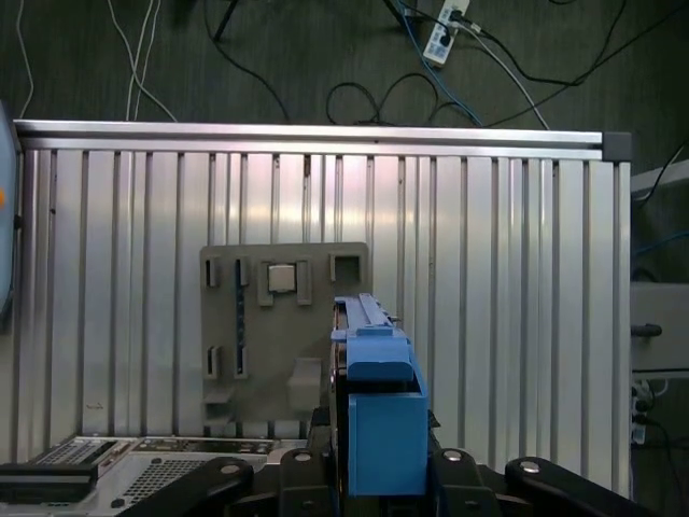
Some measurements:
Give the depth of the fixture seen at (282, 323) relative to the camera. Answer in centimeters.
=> It's about 52.7 centimeters away.
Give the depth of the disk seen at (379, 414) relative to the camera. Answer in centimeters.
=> It's about 11.2 centimeters away.
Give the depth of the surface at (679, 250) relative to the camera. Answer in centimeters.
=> It's about 141.6 centimeters away.
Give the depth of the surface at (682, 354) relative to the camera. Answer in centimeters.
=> It's about 100.6 centimeters away.
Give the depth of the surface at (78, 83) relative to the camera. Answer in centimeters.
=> It's about 137.9 centimeters away.
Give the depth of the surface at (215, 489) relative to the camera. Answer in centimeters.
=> It's about 9.8 centimeters away.
